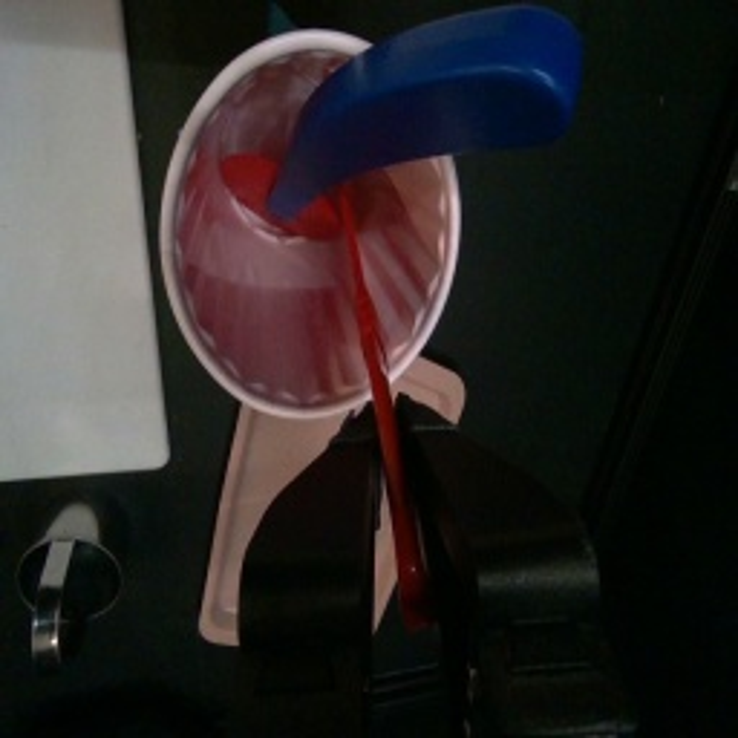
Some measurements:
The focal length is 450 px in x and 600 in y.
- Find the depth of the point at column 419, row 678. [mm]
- approximately 457 mm
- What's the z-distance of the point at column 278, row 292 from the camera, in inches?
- approximately 8 in
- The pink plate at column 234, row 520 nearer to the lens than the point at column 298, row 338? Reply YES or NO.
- NO
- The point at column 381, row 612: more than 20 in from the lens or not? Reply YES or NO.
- NO
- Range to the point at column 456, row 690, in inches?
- approximately 4 in
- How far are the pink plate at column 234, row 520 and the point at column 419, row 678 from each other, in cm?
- approximately 25 cm
